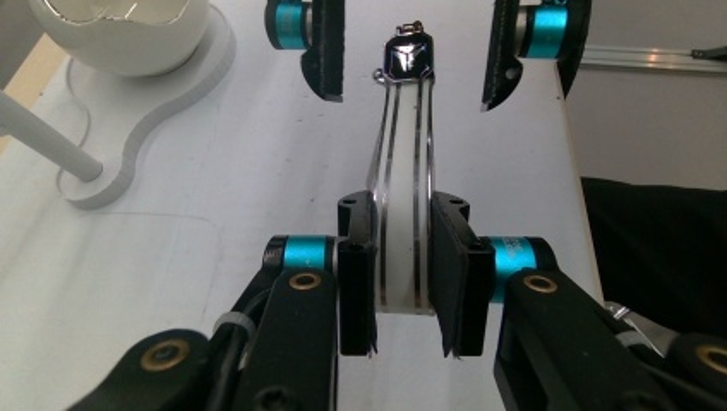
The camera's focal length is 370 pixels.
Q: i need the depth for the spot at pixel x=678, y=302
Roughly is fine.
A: Around 37 centimetres.
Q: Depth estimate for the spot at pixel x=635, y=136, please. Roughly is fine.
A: Maybe 103 centimetres.
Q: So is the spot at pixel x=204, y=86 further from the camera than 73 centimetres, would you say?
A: No.
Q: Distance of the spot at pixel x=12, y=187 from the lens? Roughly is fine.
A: Depth: 33 centimetres.
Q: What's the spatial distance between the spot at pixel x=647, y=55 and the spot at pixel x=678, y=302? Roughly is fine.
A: roughly 113 centimetres
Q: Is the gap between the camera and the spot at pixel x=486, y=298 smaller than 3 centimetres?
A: No.
